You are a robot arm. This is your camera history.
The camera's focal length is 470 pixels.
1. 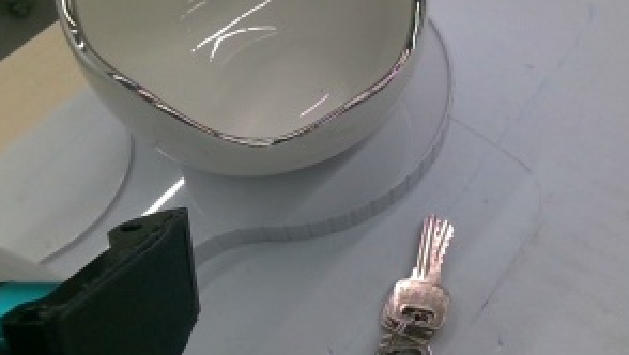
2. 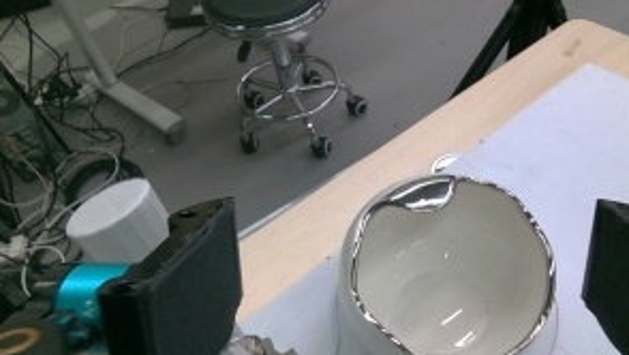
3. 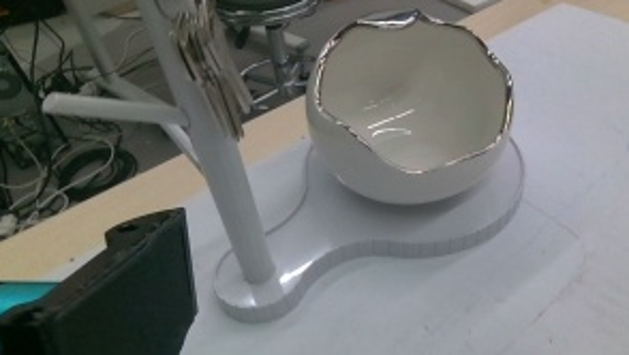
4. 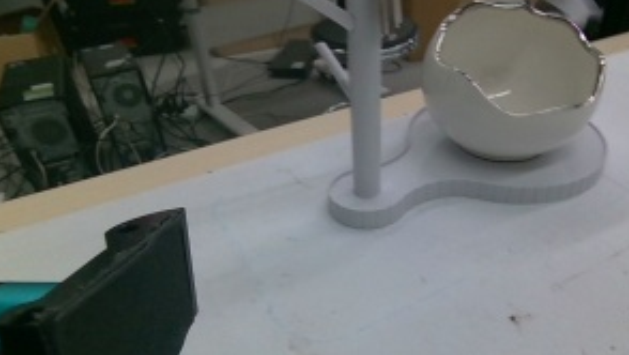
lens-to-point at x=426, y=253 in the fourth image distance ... 29.9 cm
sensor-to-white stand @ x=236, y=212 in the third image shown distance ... 25.2 cm
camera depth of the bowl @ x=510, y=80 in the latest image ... 39.5 cm
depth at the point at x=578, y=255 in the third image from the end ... 35.7 cm
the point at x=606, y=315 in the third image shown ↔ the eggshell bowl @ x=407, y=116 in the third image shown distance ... 19.3 cm
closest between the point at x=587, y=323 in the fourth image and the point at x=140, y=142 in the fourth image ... the point at x=587, y=323 in the fourth image
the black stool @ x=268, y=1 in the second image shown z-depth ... 113.9 cm
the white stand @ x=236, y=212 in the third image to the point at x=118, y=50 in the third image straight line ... 205.0 cm
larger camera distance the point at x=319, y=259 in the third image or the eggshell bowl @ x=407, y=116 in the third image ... the eggshell bowl @ x=407, y=116 in the third image
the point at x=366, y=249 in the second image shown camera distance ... 29.7 cm
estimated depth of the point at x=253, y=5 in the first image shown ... 23.6 cm
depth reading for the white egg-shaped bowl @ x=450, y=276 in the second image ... 33.7 cm
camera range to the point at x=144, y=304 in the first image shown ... 7.4 cm
